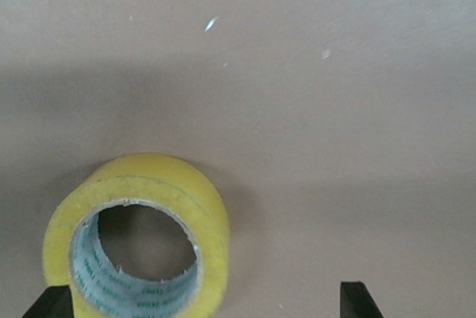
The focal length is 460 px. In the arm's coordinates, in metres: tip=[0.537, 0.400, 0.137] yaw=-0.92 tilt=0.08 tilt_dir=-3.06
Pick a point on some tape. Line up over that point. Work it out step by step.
Tape: at (131, 312)
Where the gripper would land: (227, 180)
Offset right in the image ≈ -0.058 m
Offset up in the image ≈ -0.074 m
Image right, in the arm's axes = (cos(yaw), sin(yaw)) = (cos(-0.92), sin(-0.92)) = (0.606, -0.796)
Image up, in the arm's axes = (-sin(yaw), cos(yaw)) = (0.796, 0.606)
Move = offset right · image right + offset up · image up = -0.058 · (0.606, -0.796) + (-0.074) · (0.796, 0.606) = (-0.094, 0.001) m
Target = tip + move = (0.537, 0.400) + (-0.094, 0.001) = (0.443, 0.401) m
Distance to move = √((-0.094)² + 0.001²) = 0.094 m
Lined up already (within 0.02 m)? 0.094 ≥ 0.02, so no
